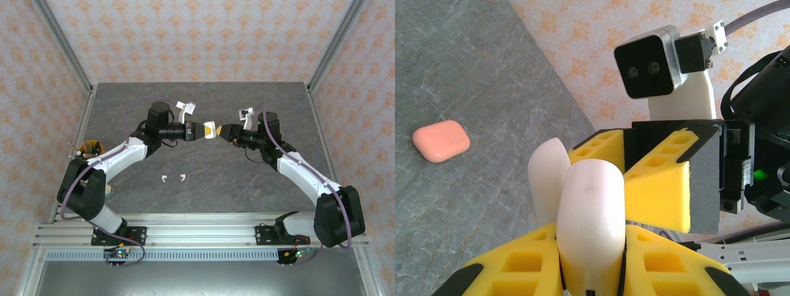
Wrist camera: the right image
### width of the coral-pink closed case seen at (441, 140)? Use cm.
5.7 cm

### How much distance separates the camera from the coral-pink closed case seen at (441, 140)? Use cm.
28.4 cm

